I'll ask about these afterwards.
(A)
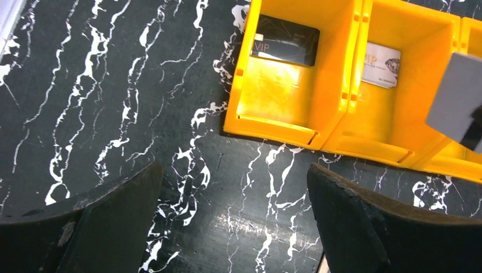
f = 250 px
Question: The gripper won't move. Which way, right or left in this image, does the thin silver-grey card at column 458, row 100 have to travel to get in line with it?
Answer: left

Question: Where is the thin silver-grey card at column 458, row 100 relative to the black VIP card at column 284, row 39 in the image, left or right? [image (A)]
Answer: right

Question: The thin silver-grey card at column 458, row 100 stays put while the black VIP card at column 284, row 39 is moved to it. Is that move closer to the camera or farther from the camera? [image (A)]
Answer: closer

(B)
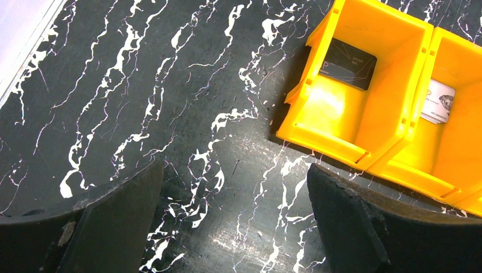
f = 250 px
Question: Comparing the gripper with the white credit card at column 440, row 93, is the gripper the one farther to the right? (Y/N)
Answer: N.

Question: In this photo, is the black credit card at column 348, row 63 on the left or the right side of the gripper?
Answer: right

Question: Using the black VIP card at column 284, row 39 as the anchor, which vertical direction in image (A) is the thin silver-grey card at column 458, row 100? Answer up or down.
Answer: down

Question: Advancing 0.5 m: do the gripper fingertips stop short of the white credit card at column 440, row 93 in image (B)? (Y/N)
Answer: N.

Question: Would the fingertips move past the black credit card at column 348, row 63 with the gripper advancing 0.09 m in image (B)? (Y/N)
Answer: N.

